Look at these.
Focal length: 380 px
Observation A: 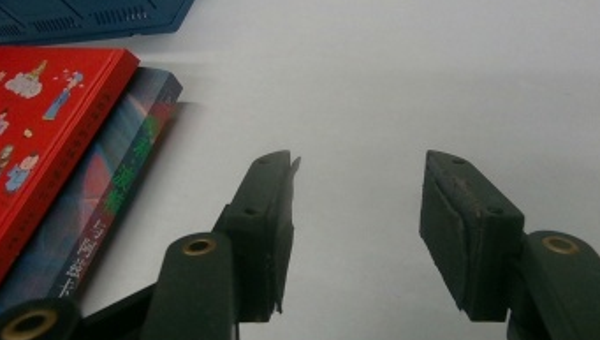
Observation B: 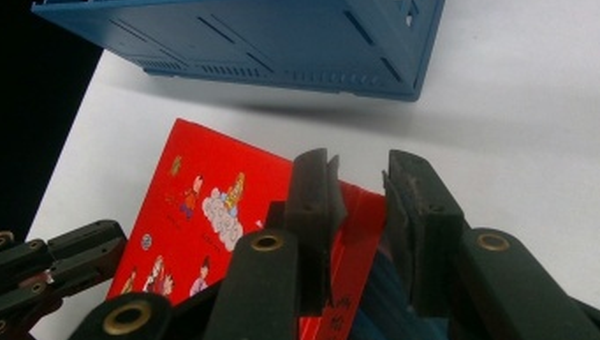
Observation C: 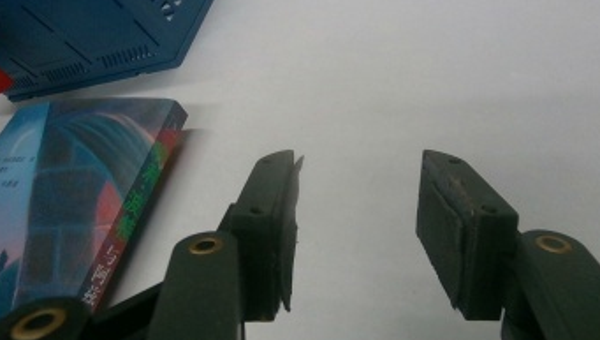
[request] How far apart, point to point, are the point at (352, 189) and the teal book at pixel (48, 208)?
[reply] About 0.171 m, straight-line.
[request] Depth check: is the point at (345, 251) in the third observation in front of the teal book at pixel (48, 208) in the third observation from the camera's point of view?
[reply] yes
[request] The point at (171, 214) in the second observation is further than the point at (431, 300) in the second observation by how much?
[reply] 0.128 m farther.
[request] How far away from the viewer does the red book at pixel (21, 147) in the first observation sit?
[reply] I'd estimate 0.212 m.
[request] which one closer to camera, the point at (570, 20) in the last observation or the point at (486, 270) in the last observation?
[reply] The point at (486, 270) in the last observation is closest.
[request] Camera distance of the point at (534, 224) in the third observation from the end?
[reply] Depth: 0.139 m.
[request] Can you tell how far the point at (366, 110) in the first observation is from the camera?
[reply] Approximately 0.193 m.
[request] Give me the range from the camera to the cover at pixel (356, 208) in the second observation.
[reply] About 0.120 m from the camera.
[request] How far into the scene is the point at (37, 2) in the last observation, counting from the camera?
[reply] The point at (37, 2) in the last observation sits about 0.282 m away.
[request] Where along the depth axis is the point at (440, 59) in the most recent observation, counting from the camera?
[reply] I'd estimate 0.196 m.
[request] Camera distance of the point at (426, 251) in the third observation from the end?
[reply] Maybe 0.151 m.
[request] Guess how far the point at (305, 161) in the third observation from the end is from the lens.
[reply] About 0.193 m from the camera.
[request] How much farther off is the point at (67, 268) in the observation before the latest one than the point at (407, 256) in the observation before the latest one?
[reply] Looks like 0.148 m.
